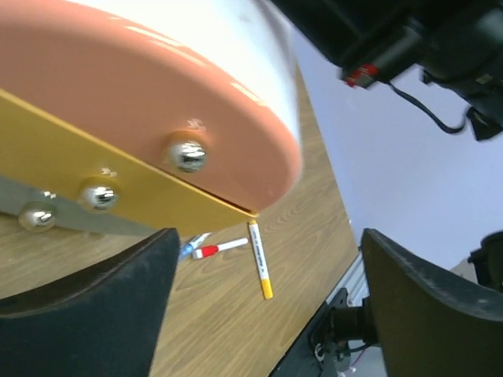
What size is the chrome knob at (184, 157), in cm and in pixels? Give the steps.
True span ≈ 1.8 cm
Endpoints: (170, 161), (205, 152)
Apparent span = √((205 - 170)² + (161 - 152)²) = 36 px
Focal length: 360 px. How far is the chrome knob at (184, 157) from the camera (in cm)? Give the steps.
Depth = focal length · true span / apparent span = 360 · 1.8 / 36 = 18.0 cm
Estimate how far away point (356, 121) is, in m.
0.888
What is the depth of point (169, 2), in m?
0.143
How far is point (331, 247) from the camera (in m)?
0.798
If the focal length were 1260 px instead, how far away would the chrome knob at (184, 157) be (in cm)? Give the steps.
Depth = focal length · true span / apparent span = 1260 · 1.8 / 36 = 63.0 cm
